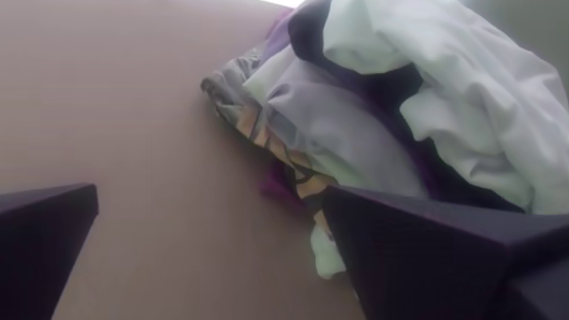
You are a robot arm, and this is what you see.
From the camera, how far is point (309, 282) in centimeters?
34.2
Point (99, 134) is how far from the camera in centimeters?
32.3
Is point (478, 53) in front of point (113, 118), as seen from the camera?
Yes
